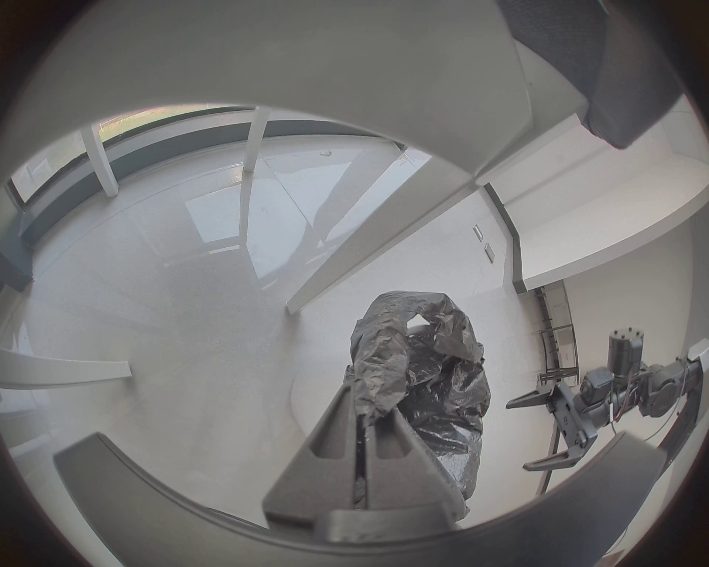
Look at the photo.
In this picture, how far from the camera is the surface at (339, 311)? Reply in plain English.
That's 41.9 centimetres.
In this picture, how far from the camera is the surface at (246, 282)? Reply in plain English.
Close to 32.4 centimetres.
Is the surface at (293, 367) nearer the camera than the surface at (452, 276) is? Answer yes or no.
yes
What's the distance from my viewpoint to the surface at (265, 285)? Reply in plain English.
Close to 34.1 centimetres.
i need the depth for the surface at (202, 341)
Reply in plain English.
That's 25.4 centimetres.
